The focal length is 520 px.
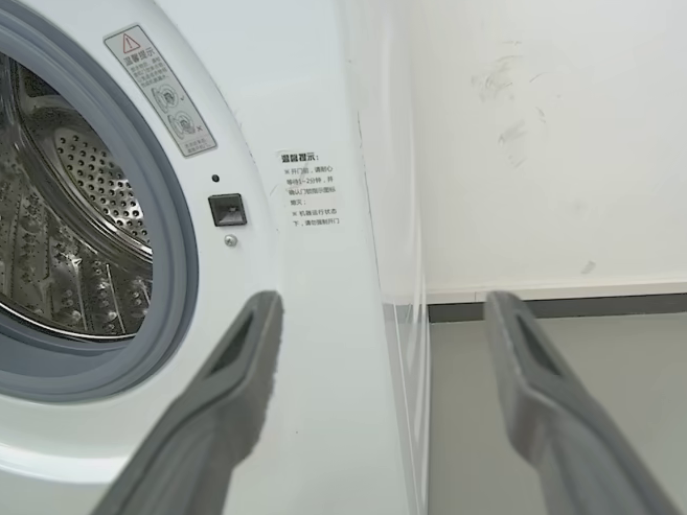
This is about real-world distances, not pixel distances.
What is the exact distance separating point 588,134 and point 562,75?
4.29 inches

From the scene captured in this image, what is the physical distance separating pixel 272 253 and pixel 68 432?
308 mm

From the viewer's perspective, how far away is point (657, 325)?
0.931m

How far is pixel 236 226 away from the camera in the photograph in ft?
1.194

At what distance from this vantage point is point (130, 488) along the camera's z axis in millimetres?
68

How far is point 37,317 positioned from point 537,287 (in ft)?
2.706

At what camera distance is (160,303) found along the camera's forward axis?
397 mm

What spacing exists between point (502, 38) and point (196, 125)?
66.1cm

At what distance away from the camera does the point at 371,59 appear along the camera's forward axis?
363mm

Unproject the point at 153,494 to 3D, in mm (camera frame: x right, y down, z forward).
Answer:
(-25, 31, 67)

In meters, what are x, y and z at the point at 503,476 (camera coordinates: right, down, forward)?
(0.222, 0.305, 0.692)

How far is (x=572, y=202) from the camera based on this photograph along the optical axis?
91.1 centimetres

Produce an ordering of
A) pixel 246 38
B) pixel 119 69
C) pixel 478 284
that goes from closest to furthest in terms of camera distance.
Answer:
pixel 246 38, pixel 119 69, pixel 478 284

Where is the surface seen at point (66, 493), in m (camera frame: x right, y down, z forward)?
(-0.272, 0.232, 0.508)

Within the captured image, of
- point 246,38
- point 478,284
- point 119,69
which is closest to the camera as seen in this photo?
point 246,38

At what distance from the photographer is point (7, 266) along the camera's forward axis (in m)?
0.701

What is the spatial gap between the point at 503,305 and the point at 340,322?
0.264m

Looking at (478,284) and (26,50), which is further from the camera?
(478,284)

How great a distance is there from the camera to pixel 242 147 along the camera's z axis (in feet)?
1.097

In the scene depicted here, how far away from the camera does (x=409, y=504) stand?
0.444 meters

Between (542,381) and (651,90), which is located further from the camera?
(651,90)

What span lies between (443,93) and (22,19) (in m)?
0.678

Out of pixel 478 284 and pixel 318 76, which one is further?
pixel 478 284
